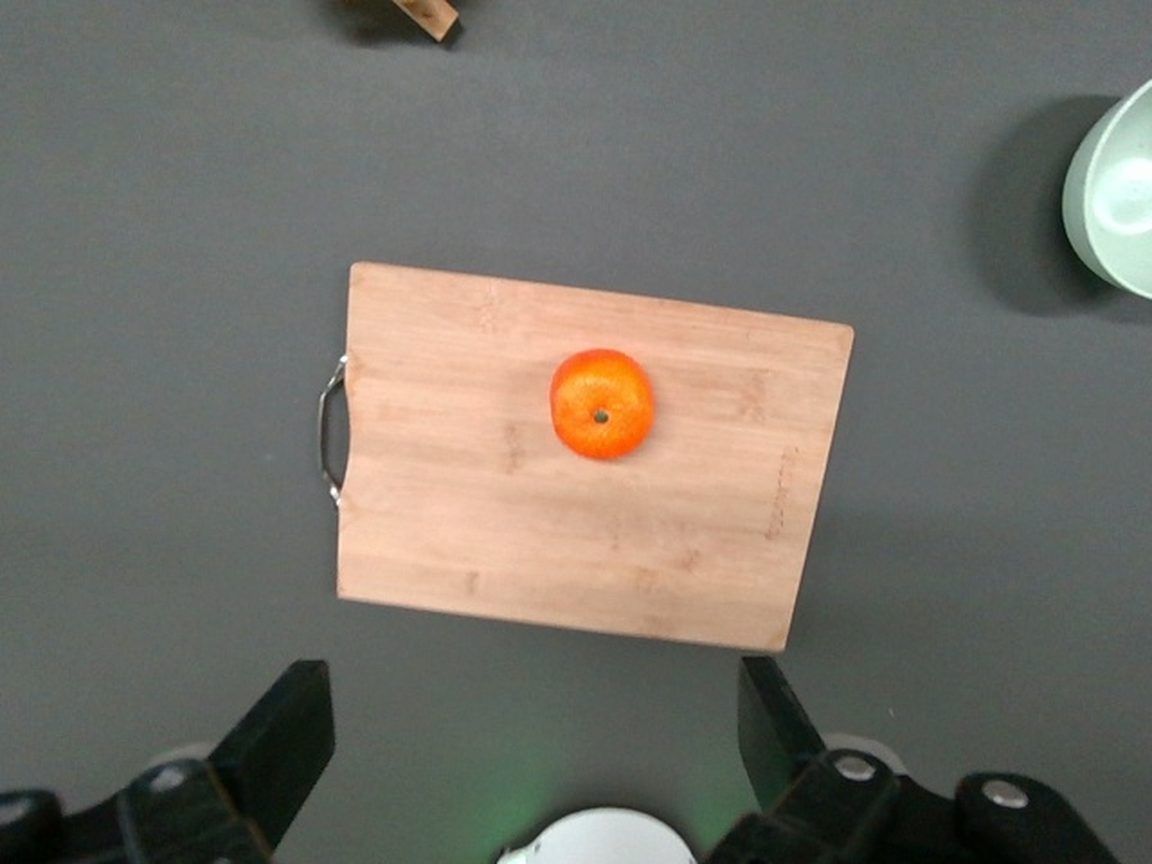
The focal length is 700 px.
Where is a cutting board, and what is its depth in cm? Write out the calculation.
Position in the image: (470, 513)
Edge pixels: (349, 429), (819, 488)
Size in the image = √((819 − 349)² + (488 − 429)²) = 474 px
Actual size ≈ 32.2 cm
Depth = focal length × actual size / size in the image = 700 × 32.2 / 474 = 47.6 cm
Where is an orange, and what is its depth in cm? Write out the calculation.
Position in the image: (602, 400)
Edge pixels: (602, 348), (602, 458)
Size in the image = 458 − 348 = 110 px
Actual size ≈ 6.8 cm
Depth = focal length × actual size / size in the image = 700 × 6.8 / 110 = 43.3 cm
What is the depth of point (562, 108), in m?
0.43
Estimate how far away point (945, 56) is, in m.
0.42
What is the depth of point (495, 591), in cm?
49.9
